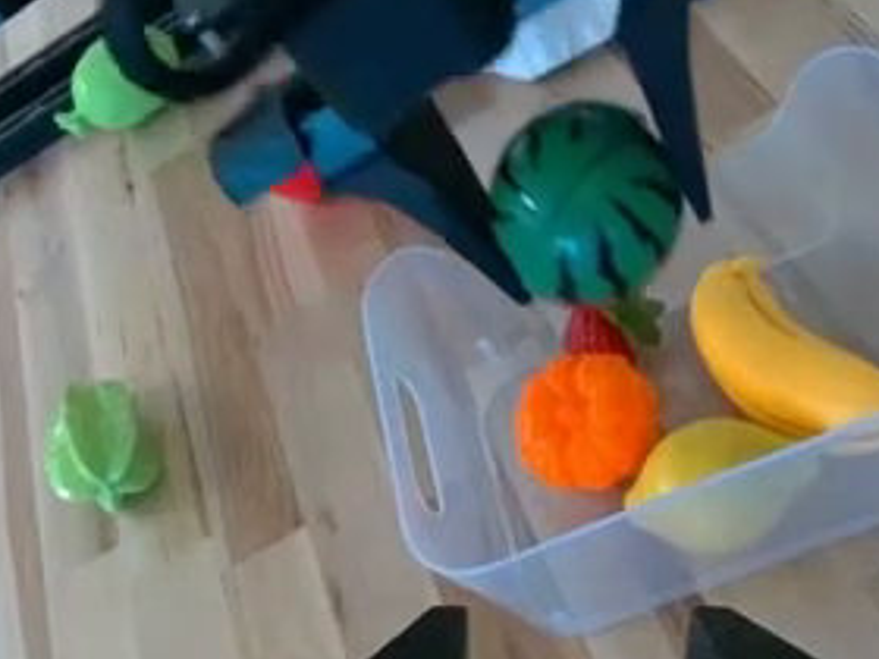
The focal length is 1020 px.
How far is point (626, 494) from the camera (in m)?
0.38
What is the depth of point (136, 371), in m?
0.51
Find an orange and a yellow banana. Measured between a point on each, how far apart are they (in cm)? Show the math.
Orange: at (588, 418), depth ≈ 36.2 cm
Yellow banana: at (786, 356), depth ≈ 33.4 cm
Difference across the image ≈ 6.6 cm
Depth difference = 36.2 - 33.4 = 2.8 cm
Distance = √(difference across the image² + depth difference²) = √(6.6² + 2.8²) = 7.2 cm
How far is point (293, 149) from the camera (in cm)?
29.4
